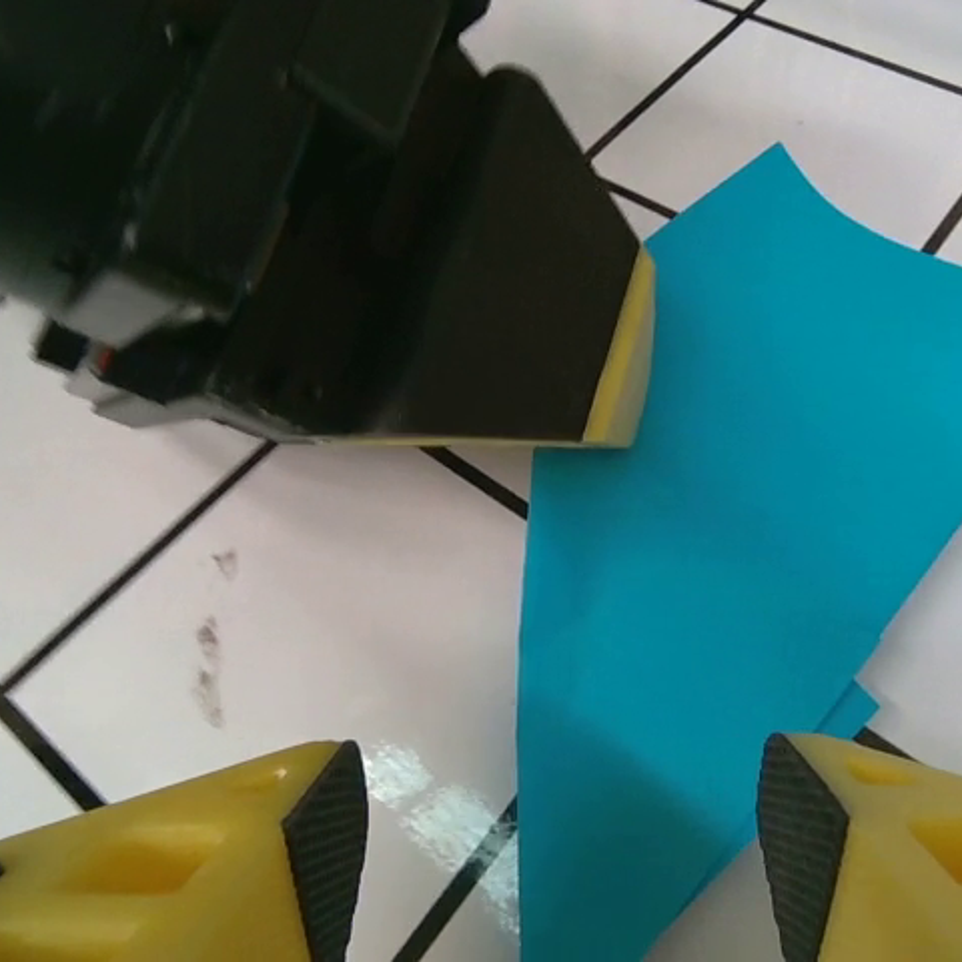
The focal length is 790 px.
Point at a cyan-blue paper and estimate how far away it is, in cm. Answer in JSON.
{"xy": [848, 381], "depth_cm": 18.9}
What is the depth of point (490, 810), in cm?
14.7
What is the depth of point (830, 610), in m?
0.163
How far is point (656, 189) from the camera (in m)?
0.232
